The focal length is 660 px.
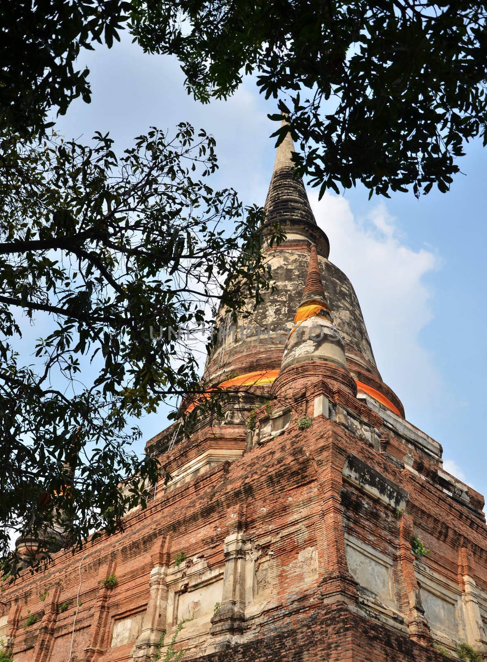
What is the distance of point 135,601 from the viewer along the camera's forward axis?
11.5m

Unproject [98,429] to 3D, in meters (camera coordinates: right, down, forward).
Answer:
(-1.64, 1.11, 7.46)

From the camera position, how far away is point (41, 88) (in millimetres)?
5336

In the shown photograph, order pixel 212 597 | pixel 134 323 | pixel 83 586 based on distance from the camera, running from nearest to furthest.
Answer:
pixel 134 323 → pixel 212 597 → pixel 83 586

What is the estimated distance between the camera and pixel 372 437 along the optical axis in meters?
11.7

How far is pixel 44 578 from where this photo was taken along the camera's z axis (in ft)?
48.3

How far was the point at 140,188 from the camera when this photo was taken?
7.94m

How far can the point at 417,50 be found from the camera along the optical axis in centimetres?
501

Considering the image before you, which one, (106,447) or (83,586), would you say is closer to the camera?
(106,447)

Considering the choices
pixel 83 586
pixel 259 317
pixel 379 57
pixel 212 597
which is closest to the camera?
pixel 379 57

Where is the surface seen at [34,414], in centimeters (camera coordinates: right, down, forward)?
(-220, 88, 696)

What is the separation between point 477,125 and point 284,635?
20.4 ft

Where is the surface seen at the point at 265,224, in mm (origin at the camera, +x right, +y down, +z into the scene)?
(777, -3742, 23234)

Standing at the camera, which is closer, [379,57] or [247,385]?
[379,57]

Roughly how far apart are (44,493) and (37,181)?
12.7ft

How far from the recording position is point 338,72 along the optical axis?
18.3ft

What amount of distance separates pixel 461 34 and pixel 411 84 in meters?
0.51

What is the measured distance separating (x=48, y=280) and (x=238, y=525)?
15.5 feet

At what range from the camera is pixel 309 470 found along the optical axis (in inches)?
378

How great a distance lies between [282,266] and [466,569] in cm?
1148

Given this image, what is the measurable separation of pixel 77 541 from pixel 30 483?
37.4 inches

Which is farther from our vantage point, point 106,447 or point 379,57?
point 106,447

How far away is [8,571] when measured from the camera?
7.87 m
